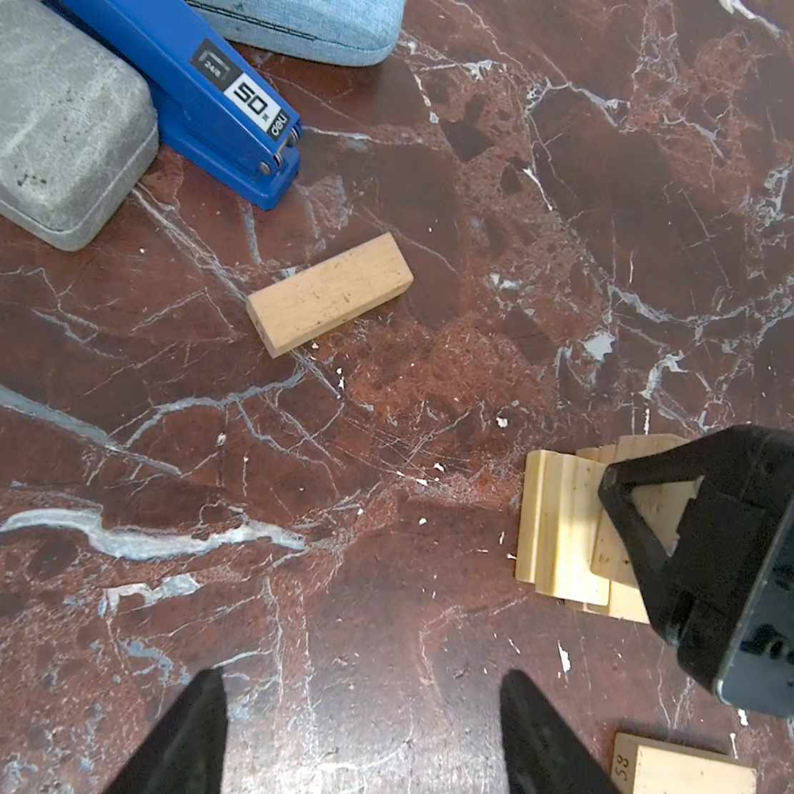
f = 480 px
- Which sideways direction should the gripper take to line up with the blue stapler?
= left
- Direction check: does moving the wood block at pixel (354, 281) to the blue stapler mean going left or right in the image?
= left
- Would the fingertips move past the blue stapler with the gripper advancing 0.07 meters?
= no
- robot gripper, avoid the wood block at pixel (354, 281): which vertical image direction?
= down
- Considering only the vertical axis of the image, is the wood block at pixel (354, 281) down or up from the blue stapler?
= down
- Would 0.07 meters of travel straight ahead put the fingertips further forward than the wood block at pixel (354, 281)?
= no
